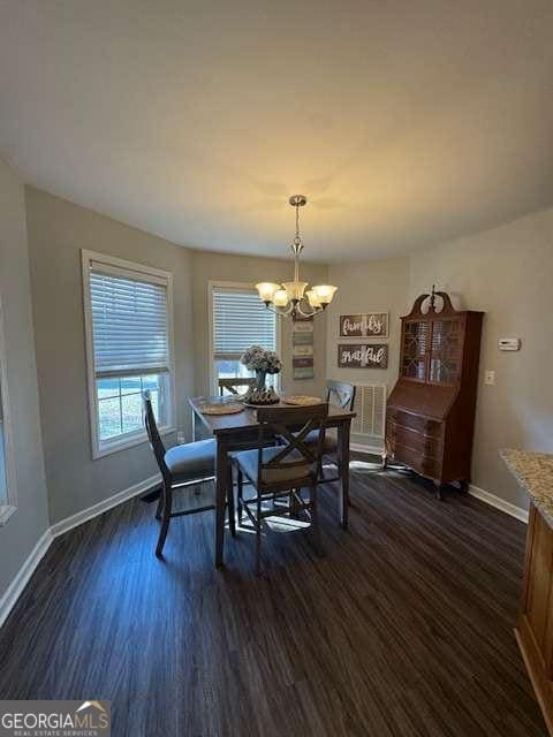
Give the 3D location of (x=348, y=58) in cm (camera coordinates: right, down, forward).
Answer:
(26, -113, 111)

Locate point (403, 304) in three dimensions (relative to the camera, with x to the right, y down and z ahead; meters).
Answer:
(1.56, -0.79, 3.73)

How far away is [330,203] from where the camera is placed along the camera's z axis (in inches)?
89.5

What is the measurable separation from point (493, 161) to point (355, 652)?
8.84 feet

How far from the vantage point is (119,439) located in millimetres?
2791

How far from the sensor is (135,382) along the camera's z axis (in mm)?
2990

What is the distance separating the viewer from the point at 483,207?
235cm

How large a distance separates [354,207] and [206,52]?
1.53 m

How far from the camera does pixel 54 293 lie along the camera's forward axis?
2.25 metres

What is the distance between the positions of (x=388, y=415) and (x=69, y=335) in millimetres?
3139

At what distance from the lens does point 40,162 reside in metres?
1.81

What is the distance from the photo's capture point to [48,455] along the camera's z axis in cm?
223

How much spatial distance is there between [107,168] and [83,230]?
0.76 meters

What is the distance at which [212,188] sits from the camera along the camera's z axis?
2.08 meters

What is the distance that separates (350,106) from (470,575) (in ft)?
8.85

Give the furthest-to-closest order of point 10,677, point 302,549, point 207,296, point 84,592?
point 207,296
point 302,549
point 84,592
point 10,677

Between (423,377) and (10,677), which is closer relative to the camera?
(10,677)

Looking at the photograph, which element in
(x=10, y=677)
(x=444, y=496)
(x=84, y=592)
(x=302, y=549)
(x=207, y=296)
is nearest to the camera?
(x=10, y=677)

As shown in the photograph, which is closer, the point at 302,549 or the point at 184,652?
the point at 184,652

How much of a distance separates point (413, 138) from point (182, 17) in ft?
3.75

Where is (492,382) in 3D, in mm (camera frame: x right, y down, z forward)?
(1971, 131, 2773)

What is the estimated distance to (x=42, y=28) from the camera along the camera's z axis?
3.34ft

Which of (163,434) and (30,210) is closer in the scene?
(30,210)
